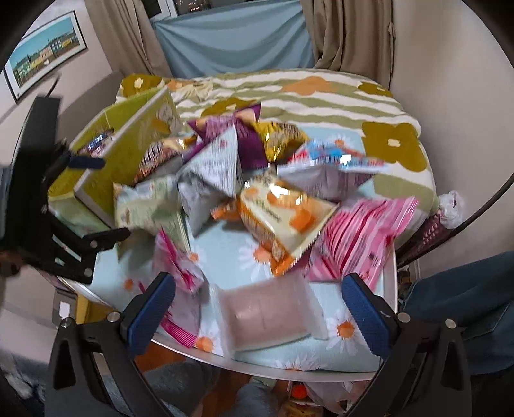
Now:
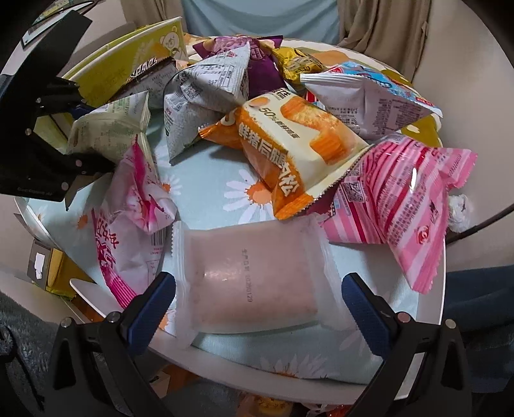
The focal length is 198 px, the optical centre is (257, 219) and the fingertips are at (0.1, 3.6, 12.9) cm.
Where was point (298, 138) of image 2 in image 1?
[281, 221]
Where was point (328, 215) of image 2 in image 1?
[308, 266]
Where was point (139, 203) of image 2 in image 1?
[181, 276]
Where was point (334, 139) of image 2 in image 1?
[306, 215]
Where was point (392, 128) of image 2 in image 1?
[352, 187]
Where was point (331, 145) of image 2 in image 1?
[304, 220]
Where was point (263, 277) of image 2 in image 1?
[271, 314]
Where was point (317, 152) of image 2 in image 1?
[295, 228]
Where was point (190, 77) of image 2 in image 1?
[198, 176]
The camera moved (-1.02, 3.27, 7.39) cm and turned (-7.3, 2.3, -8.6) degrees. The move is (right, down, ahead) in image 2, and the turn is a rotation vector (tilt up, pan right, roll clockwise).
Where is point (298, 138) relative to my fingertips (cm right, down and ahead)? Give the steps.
Match in image 1: (281, 221)
Lens distortion: too large to triangulate
Depth by eye ≈ 11.7 cm
Right of the camera ≈ 2.6 cm
Down from the camera ≈ -5.2 cm
Offset = (right, down, depth) − fingertips = (2.6, -5.2, 11.7) − (0.1, 3.6, 12.9) = (2.5, -8.8, -1.2) cm
Between the fingers? no
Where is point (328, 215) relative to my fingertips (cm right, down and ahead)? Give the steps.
Match in image 1: (308, 266)
Lens distortion: small
With the camera's turn undone = (308, 266) rotated by (7.3, -2.3, 8.6) degrees = (293, 246)
Shift in x = 293 − 328 = -35 px
Pixels from centre = 293 − 257 = 36 px
Depth = (focal length × move right − pixels from centre × move ahead) ÷ shift = (198 × (-1.02) − 36 × 7.39) ÷ (-35) = (-201.96 − 266.04) ÷ (-35) = -468 ÷ (-35) = 13.4 cm
Right of the camera ≈ 5.0 cm
Down from the camera ≈ -0.3 cm
Offset = (right, down, depth) − fingertips = (5.0, -0.3, 13.4) − (0.1, 3.6, 12.9) = (4.9, -3.9, 0.5) cm
Between the fingers? no
